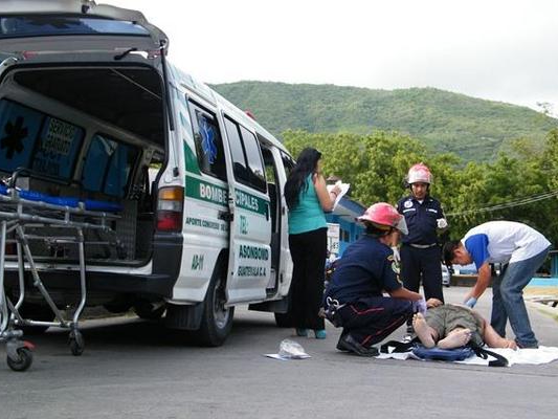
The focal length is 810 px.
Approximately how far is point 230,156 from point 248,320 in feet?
13.1

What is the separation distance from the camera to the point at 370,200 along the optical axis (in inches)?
2120

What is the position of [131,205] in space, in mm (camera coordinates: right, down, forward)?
(-1409, -35, 7748)

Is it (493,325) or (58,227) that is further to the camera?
(493,325)

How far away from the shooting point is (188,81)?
6.54 meters

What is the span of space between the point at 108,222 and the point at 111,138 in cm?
155

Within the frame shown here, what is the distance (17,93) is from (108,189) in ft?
5.51

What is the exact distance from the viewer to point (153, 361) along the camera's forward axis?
5.96 metres

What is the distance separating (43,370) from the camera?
5.34 meters

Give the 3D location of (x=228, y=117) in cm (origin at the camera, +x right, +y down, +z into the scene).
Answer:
(-46, -83, 740)

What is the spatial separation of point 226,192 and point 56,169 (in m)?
1.72

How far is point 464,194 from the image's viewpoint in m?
51.9

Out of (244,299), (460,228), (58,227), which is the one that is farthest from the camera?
(460,228)

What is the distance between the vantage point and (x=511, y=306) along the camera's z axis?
7.58m

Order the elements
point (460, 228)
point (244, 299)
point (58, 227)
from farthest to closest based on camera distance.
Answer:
point (460, 228)
point (244, 299)
point (58, 227)

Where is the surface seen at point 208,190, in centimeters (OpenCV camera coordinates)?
(-56, -15, 644)

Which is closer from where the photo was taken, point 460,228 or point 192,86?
point 192,86

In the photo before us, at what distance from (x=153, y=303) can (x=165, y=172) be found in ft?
4.01

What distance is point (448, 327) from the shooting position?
22.3ft

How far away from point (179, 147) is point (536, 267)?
3.66 metres

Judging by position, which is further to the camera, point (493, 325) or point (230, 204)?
point (493, 325)

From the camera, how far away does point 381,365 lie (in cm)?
630

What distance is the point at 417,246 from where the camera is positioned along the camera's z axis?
8.49 meters
